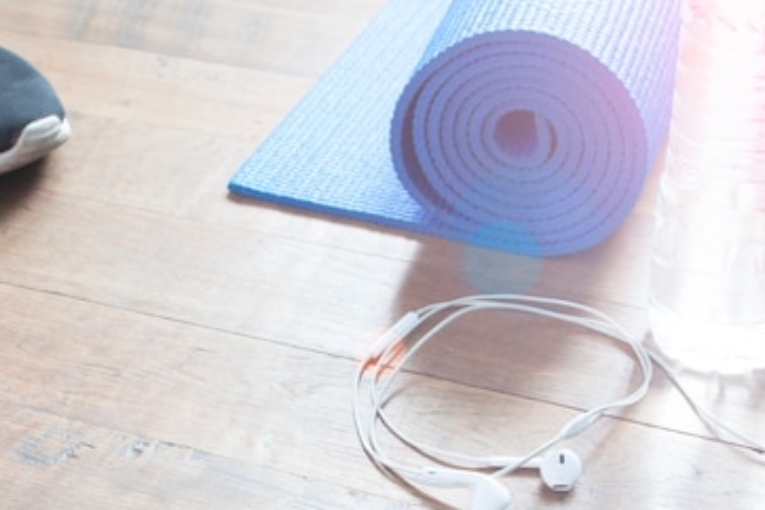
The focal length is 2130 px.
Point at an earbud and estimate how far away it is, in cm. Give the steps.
Position in the image: (548, 468)
Edge pixels: (482, 462), (582, 472)
Size in pixels = √((582 − 482)² + (472 − 462)²) = 100 px
Physical size ≈ 3.8 cm
Depth = focal length × physical size ÷ size in pixels = 2130 × 3.8 ÷ 100 = 80.9 cm
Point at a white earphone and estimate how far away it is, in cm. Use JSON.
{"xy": [548, 451], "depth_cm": 81.7}
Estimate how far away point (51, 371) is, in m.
0.873
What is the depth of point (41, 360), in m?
0.879
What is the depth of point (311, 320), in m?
0.893
